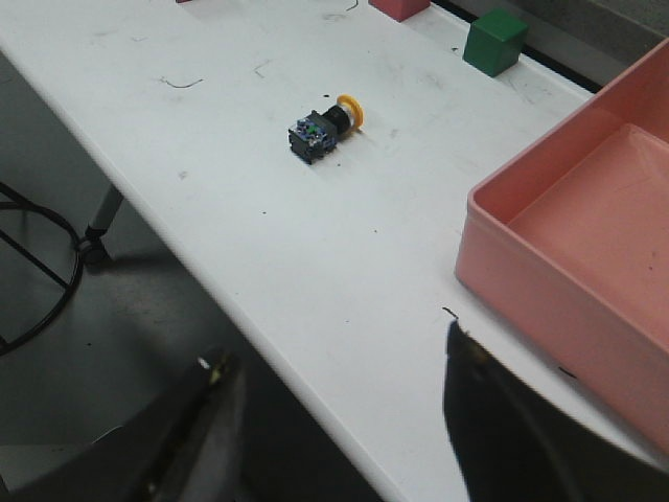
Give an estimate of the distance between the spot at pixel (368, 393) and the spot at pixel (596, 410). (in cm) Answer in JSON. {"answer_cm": 16.9}
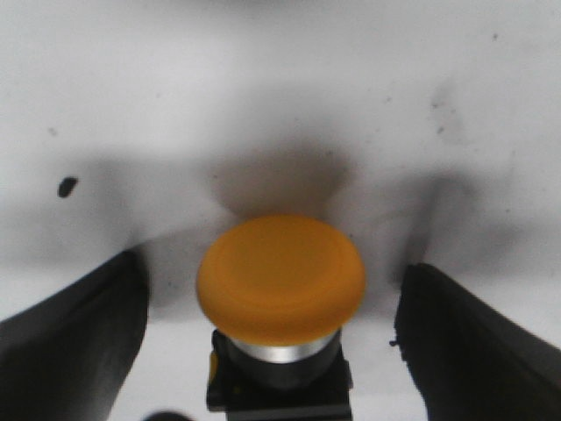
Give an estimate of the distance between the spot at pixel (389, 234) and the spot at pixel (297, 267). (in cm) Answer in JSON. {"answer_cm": 3.5}
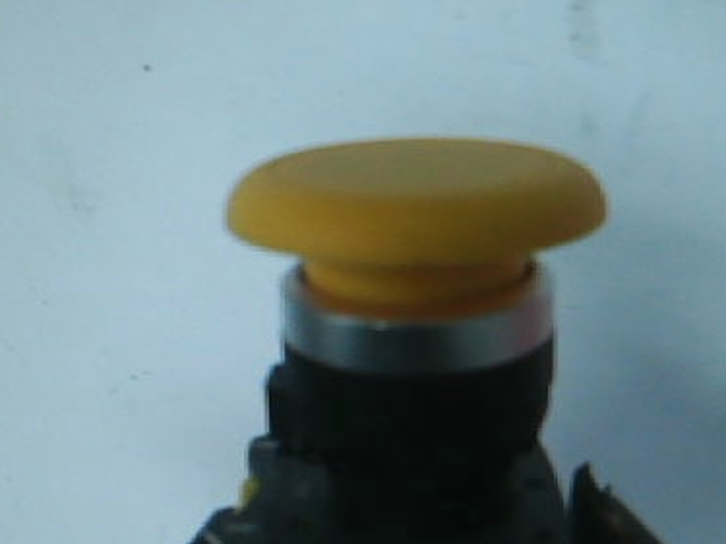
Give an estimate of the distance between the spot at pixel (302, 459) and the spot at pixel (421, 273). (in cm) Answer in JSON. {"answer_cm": 2.8}
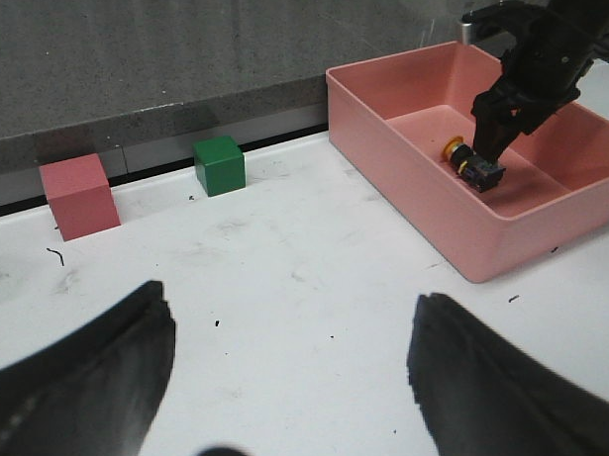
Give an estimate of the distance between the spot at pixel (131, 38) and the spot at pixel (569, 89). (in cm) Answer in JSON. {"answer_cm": 55.6}
